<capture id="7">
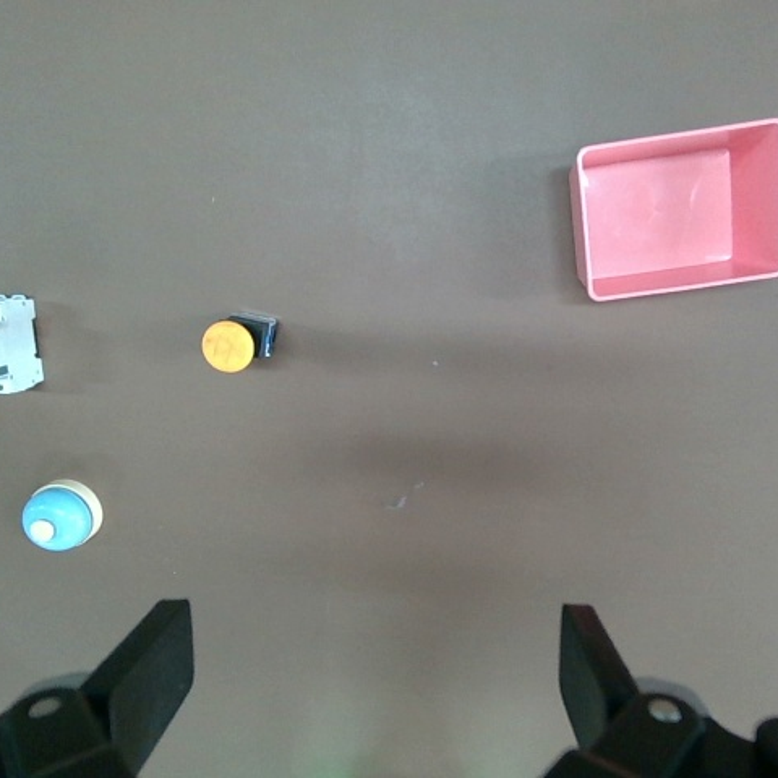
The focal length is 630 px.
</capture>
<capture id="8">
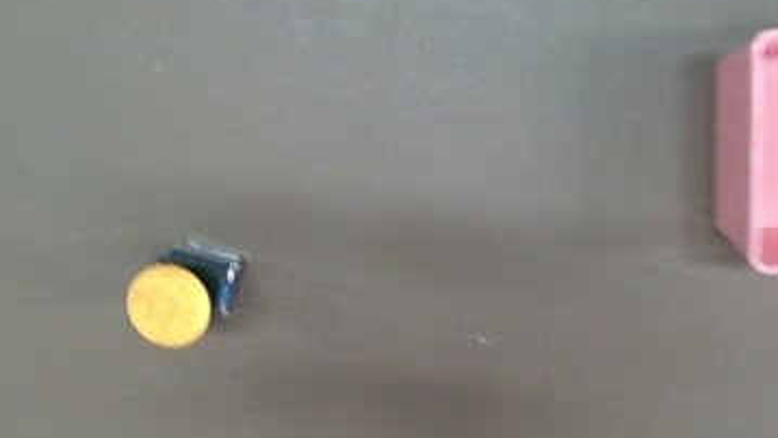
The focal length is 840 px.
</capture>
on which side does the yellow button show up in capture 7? left
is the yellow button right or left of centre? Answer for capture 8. left
